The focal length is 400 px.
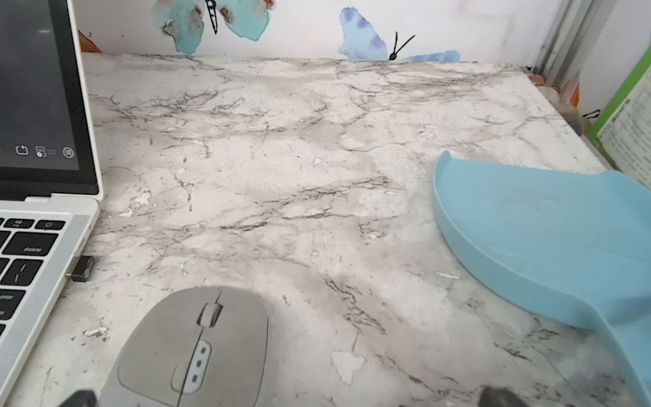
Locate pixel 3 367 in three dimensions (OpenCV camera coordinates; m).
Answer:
(-0.143, 0.068, 0.162)

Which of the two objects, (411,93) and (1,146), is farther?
(411,93)

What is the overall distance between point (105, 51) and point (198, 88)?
14.0cm

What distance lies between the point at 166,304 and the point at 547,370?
18.6cm

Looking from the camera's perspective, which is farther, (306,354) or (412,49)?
(412,49)

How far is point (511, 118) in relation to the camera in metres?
0.375

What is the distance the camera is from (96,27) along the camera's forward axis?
1.289 ft

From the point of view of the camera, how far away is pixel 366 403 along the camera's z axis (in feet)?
0.607

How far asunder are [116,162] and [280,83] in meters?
0.172

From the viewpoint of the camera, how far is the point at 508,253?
24.9 cm

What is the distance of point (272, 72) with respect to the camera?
1.295 feet

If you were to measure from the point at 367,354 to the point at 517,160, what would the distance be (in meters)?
0.209

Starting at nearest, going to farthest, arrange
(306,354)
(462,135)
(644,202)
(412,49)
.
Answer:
(306,354), (644,202), (462,135), (412,49)

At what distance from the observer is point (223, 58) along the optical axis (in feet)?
1.334

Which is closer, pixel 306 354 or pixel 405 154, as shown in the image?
pixel 306 354

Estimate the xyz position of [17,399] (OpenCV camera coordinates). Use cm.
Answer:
(-13.7, 8.1, 16.4)

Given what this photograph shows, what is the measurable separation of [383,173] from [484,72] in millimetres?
210

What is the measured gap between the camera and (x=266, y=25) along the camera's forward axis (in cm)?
40.7

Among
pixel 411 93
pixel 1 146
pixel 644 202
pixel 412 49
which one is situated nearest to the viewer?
pixel 1 146

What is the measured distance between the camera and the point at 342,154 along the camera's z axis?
0.312 m

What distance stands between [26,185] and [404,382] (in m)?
0.248

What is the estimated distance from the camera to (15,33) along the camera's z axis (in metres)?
0.195

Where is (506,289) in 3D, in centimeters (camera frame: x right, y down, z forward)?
(9.6, 4.3, 22.8)
